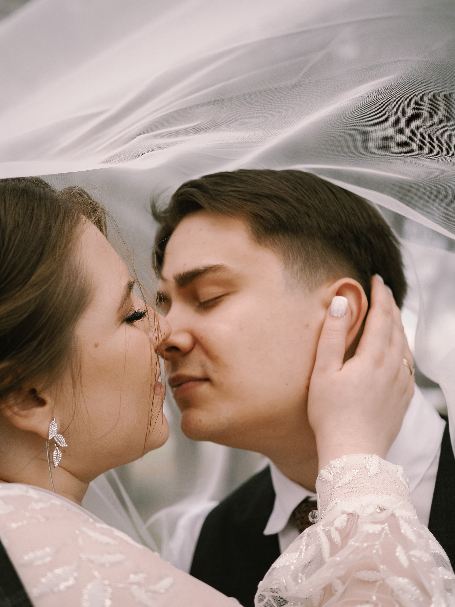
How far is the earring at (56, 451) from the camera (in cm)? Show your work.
Opposite edges: (54, 417), (54, 491)
Real size ≈ 5.3 cm
Size in the image = 491 − 417 = 74 px
Focal length ≈ 880 px
Depth = focal length × real size ÷ size in the image = 880 × 5.3 ÷ 74 = 63.0 cm
